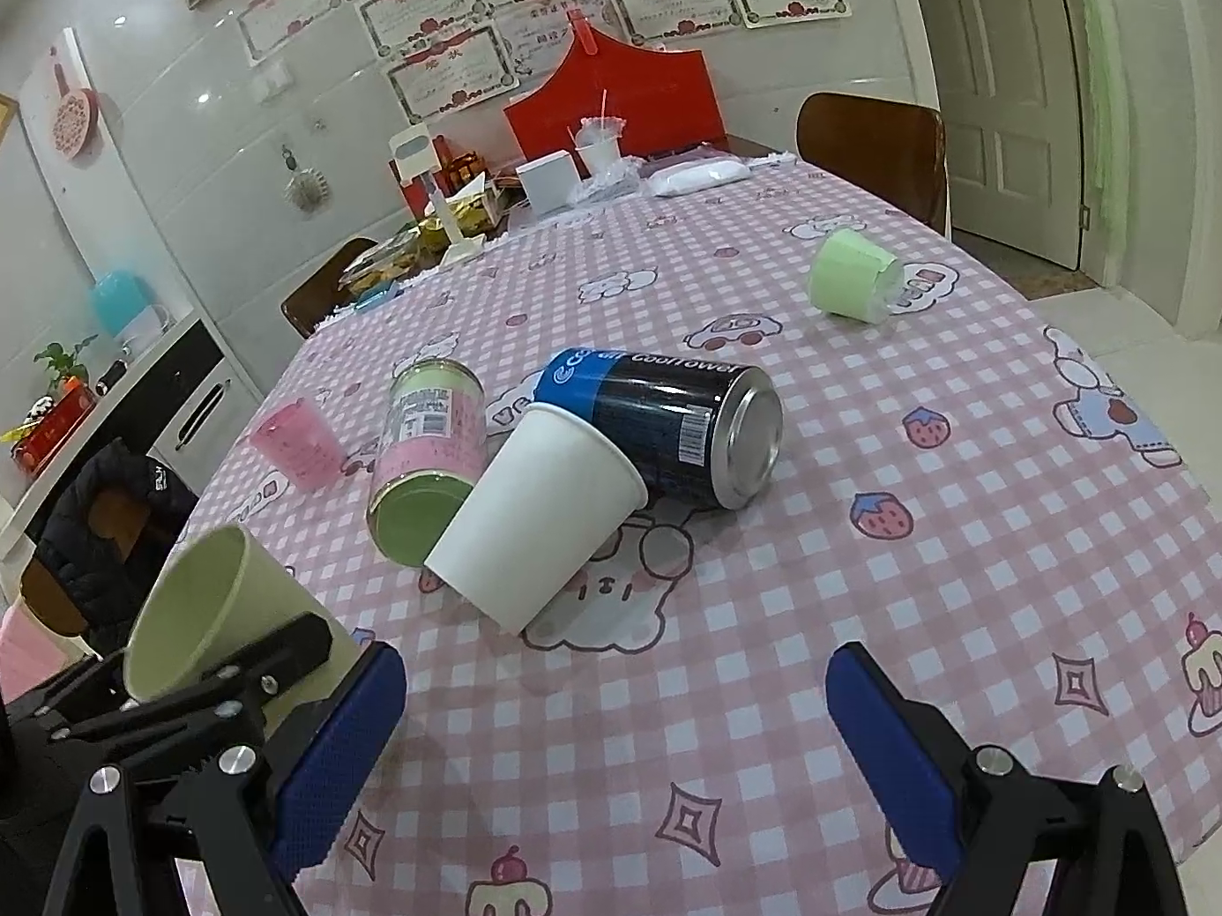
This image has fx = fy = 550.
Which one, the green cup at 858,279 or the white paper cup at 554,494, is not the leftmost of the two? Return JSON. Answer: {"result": "the green cup"}
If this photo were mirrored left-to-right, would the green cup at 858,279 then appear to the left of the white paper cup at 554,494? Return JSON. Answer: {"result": "yes"}
